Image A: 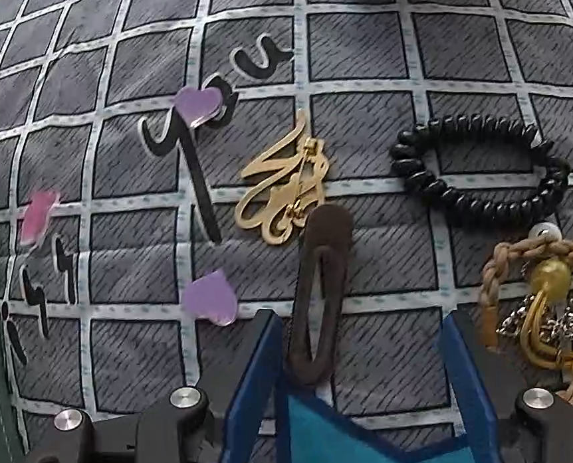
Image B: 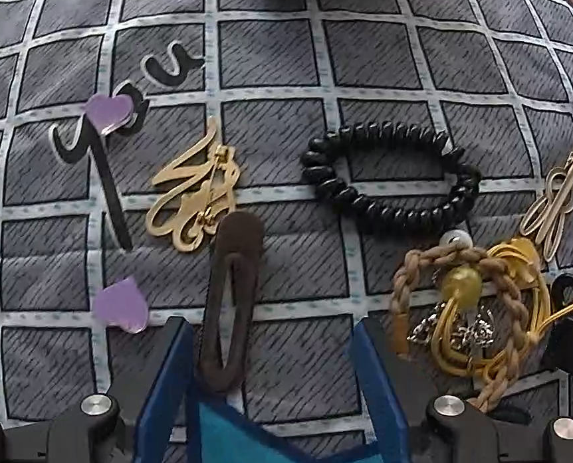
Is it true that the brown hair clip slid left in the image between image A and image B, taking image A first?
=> yes
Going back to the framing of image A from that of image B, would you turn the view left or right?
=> left
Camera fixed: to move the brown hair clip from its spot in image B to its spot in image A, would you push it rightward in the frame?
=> yes
